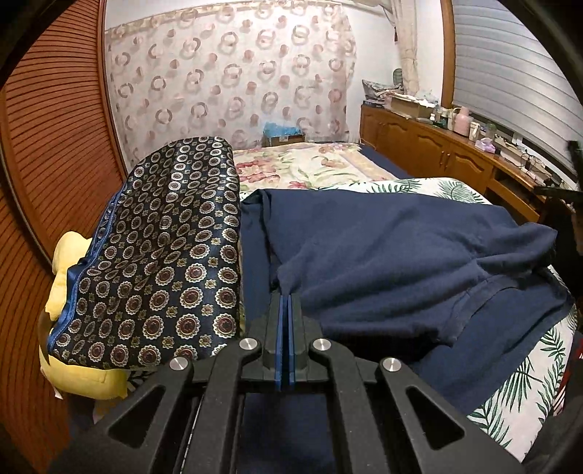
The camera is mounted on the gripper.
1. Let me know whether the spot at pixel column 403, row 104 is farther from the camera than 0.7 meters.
Yes.
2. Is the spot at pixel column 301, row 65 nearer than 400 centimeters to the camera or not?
Yes.
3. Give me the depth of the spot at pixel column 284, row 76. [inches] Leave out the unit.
60.3
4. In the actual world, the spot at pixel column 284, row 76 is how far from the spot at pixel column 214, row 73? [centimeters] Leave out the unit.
59.4
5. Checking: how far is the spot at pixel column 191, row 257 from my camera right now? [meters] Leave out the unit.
0.150
